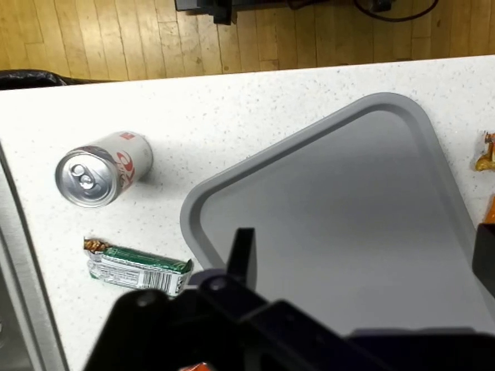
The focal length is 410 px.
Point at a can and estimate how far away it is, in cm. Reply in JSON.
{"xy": [100, 168], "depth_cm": 36.0}
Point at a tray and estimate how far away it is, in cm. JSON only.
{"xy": [345, 196], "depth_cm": 47.6}
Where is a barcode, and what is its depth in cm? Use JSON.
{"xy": [157, 279], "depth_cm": 48.5}
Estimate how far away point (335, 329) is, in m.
0.531
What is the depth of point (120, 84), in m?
0.439
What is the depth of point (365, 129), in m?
0.453
